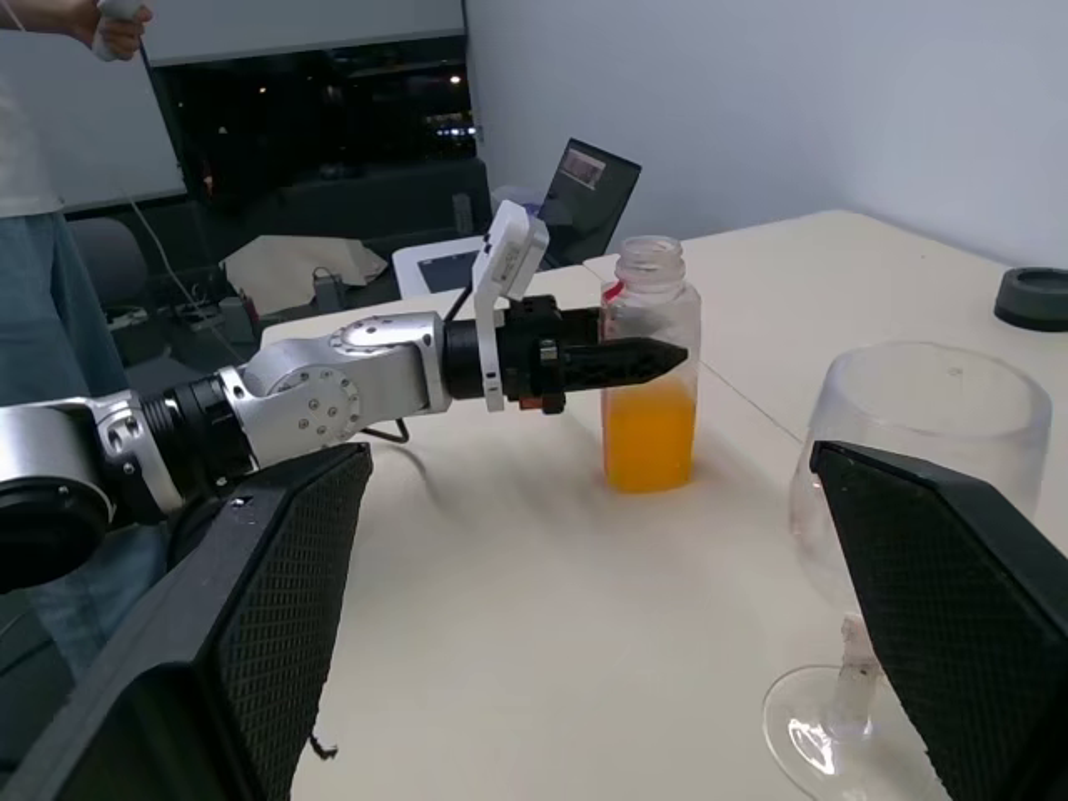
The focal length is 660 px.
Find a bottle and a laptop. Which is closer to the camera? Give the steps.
Bottle: pixel (651, 418), depth ~ 38.8 cm
Laptop: pixel (594, 182), depth ~ 116.8 cm
Compare the depths: 38.8 < 116.8
Closer to the camera: bottle
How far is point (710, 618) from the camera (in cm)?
34.2
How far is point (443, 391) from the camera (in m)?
0.385
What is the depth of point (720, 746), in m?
0.282
